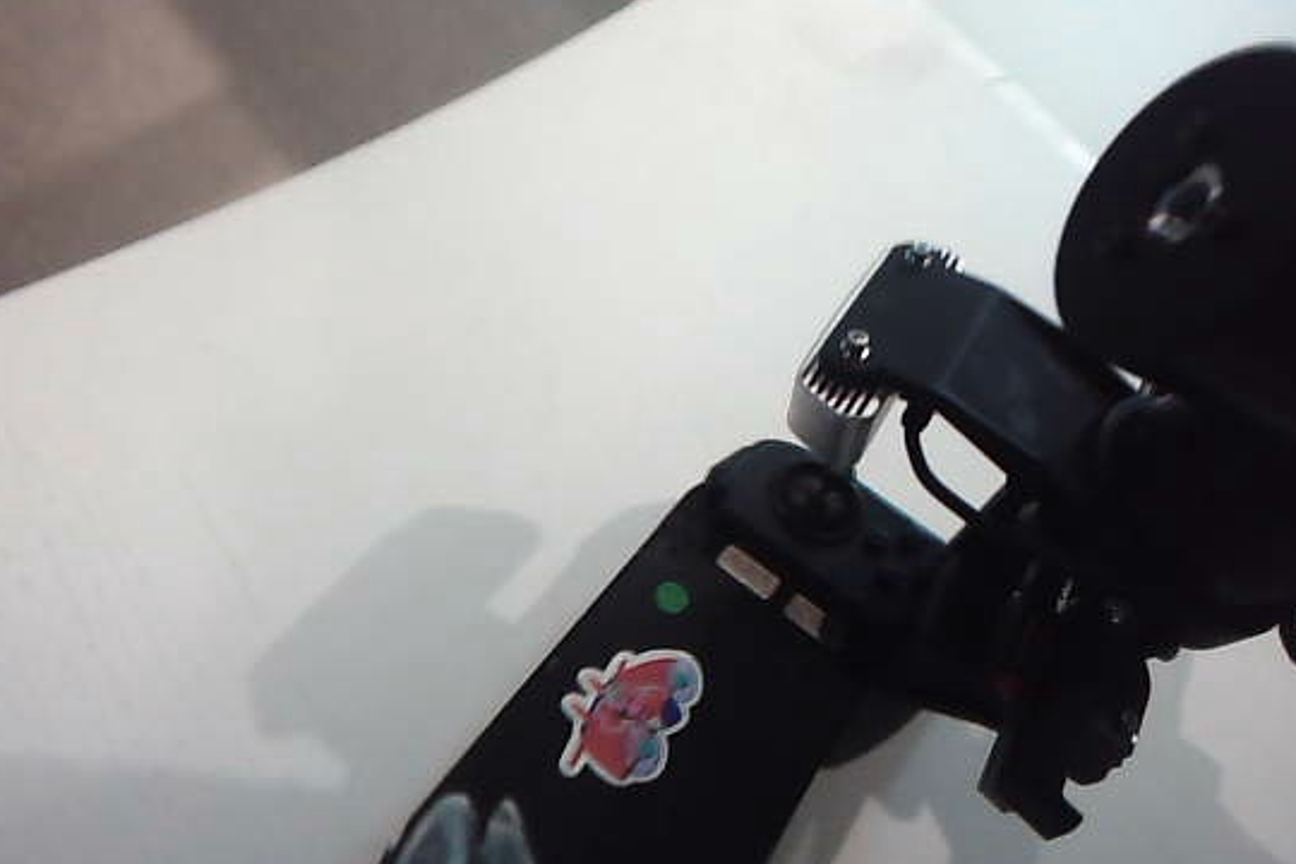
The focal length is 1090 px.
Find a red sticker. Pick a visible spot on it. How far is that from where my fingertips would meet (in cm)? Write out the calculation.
Where the fingertips would meet: at (475, 853), depth ~ 9.5 cm
Red sticker: at (634, 702), depth ~ 31.4 cm
Forward = object depth - fingertip depth = 31.4 - 9.5 = 21.9 cm
Right of the fingertips ~ 2.5 cm
Down from the fingertips ~ 4.4 cm
Distance = sqrt(forward**2 + right**2 + down**2) = sqrt(21.9**2 + 2.5**2 + 4.4**2) = 22.5 cm
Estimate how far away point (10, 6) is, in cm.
144.0
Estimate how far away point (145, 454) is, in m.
0.353
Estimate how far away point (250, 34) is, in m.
1.511
